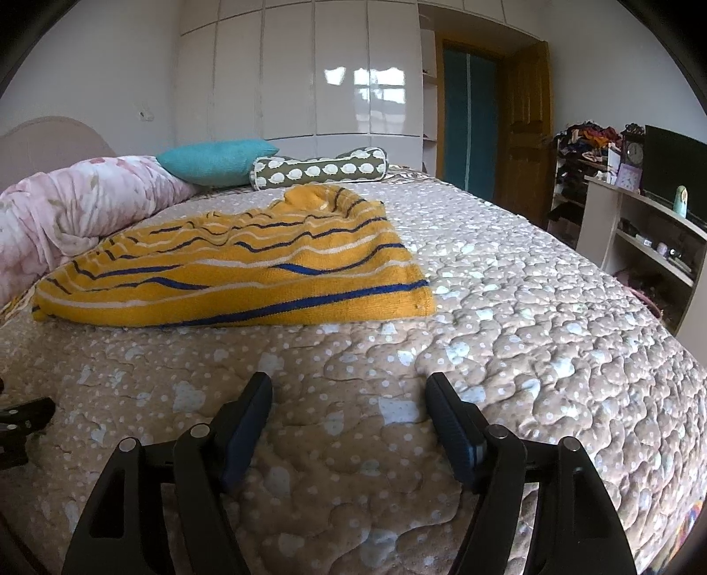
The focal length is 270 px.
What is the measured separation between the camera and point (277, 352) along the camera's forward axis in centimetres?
13.8

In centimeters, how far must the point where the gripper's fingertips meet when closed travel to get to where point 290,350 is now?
3.6

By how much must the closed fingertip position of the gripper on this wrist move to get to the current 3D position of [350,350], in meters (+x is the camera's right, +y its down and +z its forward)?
(0.000, -0.013, 0.011)

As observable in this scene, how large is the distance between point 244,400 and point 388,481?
6.1 centimetres

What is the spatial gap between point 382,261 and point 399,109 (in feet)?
7.513

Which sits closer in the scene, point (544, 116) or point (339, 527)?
point (339, 527)

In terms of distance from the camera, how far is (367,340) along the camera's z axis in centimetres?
14.7

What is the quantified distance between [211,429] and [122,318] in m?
0.147

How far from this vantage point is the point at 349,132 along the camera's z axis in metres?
1.882

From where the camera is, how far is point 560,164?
147.1 centimetres

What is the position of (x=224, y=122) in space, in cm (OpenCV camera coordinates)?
(-103.9, -152.1, 171.4)

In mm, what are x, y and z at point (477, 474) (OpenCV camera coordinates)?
(37, 48, 60)

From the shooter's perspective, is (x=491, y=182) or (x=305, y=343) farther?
(x=491, y=182)

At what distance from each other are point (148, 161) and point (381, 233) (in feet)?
2.902

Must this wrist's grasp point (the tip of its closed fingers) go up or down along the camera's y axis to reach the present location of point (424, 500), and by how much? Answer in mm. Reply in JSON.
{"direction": "down", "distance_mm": 33}

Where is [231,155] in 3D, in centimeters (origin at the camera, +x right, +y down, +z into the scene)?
(-38.1, -48.6, 72.6)

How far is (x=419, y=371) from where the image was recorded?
126 mm

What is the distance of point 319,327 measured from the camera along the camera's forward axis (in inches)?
6.09

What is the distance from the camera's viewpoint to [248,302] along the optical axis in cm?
15.1

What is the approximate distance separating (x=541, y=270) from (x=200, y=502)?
0.297 m

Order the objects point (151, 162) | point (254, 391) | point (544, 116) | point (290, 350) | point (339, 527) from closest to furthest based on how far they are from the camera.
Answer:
point (339, 527) → point (254, 391) → point (290, 350) → point (151, 162) → point (544, 116)

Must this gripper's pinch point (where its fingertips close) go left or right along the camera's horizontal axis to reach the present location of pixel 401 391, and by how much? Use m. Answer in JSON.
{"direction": "right", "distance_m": 0.023}

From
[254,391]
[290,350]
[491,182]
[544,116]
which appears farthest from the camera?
[491,182]

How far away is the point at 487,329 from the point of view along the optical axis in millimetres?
149

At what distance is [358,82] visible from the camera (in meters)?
1.642

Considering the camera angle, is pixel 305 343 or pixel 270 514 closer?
pixel 270 514

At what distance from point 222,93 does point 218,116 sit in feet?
0.689
